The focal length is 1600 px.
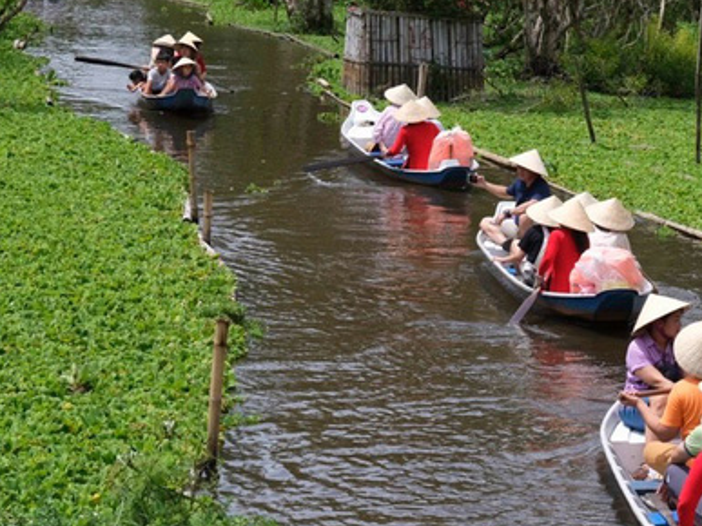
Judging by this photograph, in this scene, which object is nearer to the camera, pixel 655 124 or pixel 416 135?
pixel 416 135

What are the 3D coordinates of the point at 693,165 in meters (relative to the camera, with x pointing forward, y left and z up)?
(21.80, -4.71, 1.34)

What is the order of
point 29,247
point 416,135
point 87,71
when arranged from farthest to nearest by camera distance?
point 87,71, point 416,135, point 29,247

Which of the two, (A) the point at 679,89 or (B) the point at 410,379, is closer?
(B) the point at 410,379

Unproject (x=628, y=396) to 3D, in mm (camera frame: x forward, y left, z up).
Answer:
(11211, -1961, -943)

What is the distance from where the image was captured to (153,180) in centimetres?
1976

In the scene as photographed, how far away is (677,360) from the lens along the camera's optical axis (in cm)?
1040

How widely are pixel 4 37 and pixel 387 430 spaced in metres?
24.9

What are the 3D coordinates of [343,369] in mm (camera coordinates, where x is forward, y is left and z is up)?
(13352, 60, -885)

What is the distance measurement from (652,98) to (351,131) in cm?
783

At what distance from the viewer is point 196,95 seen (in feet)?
85.8

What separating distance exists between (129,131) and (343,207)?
6.12 m

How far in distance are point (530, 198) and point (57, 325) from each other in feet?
21.3

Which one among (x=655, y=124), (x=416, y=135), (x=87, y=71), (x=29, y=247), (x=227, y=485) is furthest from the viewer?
(x=87, y=71)

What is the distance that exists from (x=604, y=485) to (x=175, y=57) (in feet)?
58.2

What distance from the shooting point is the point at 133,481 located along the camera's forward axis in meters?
9.37

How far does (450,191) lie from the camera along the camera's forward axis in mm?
21178

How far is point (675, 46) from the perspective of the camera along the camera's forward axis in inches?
1160

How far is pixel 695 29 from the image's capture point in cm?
3376

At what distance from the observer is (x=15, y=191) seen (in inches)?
715

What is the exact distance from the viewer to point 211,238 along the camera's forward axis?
17691 millimetres

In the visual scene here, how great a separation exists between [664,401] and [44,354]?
15.2 ft

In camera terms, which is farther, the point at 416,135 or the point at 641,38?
the point at 641,38
